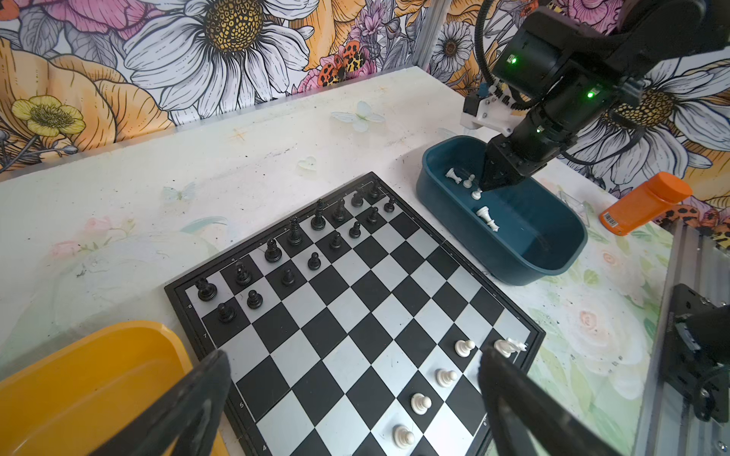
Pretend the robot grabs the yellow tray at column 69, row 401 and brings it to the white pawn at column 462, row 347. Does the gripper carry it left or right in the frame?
right

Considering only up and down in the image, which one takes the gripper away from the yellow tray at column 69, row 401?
up

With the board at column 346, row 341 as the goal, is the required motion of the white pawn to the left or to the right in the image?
left

